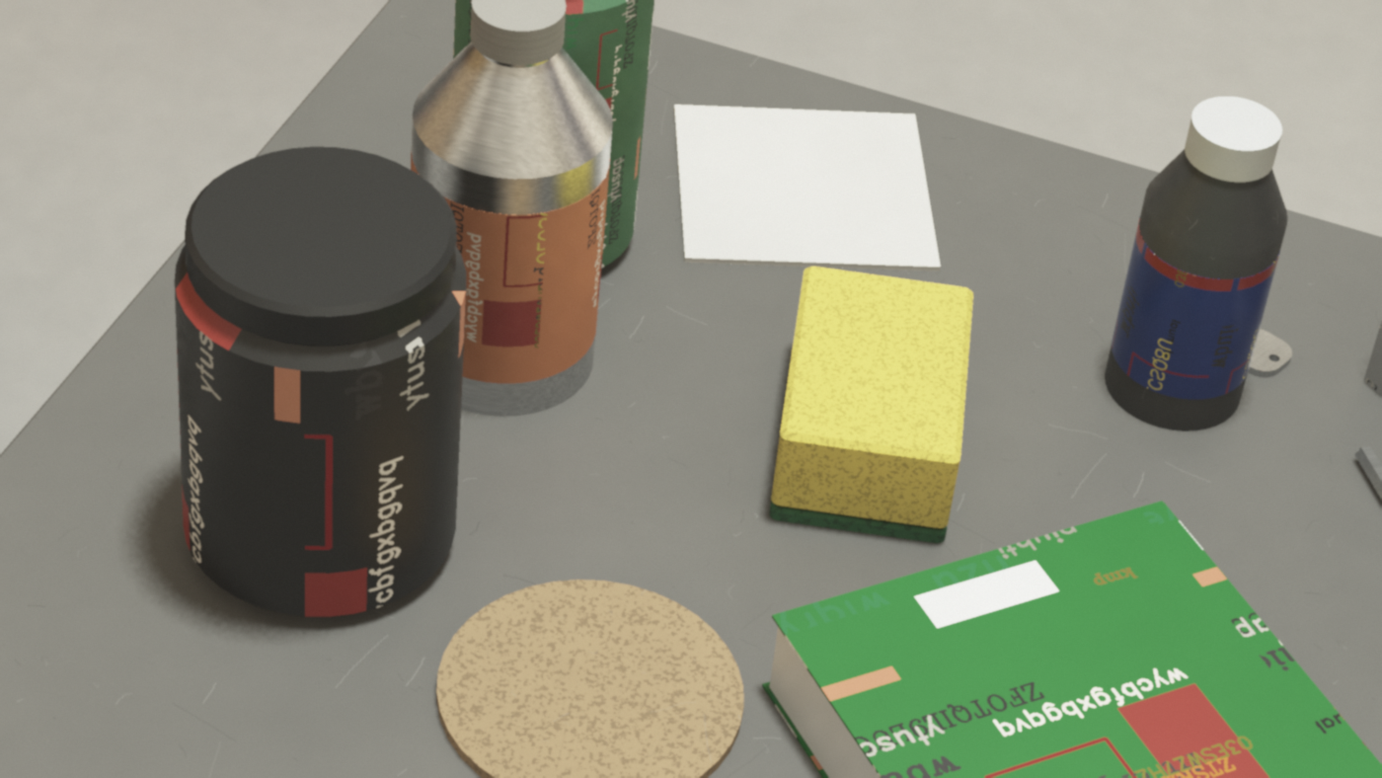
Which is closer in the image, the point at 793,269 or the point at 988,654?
the point at 988,654

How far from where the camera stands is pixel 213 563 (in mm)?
971

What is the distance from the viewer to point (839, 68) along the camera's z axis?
2.721m

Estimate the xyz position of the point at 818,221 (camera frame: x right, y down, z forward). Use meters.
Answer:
(0.048, -0.062, 1.148)

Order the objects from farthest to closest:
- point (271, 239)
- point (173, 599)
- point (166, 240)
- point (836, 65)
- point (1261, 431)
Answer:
point (836, 65)
point (166, 240)
point (1261, 431)
point (173, 599)
point (271, 239)

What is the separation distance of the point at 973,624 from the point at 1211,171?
0.589 ft

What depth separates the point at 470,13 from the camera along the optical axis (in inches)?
41.16

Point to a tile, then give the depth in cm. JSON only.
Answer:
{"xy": [804, 189], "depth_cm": 116.2}

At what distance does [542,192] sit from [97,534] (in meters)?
0.182

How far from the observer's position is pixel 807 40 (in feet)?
9.019

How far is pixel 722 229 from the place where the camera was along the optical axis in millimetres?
1139

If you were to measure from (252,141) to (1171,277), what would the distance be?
5.348 feet

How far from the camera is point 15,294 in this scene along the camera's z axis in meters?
2.401

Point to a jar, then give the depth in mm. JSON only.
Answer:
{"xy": [320, 380], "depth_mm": 904}

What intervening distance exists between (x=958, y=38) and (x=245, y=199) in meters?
1.900

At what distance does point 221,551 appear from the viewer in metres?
0.964

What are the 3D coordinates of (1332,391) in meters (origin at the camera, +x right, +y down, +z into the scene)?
(0.229, 0.001, 1.102)

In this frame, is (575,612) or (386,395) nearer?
(386,395)

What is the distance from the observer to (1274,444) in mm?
1077
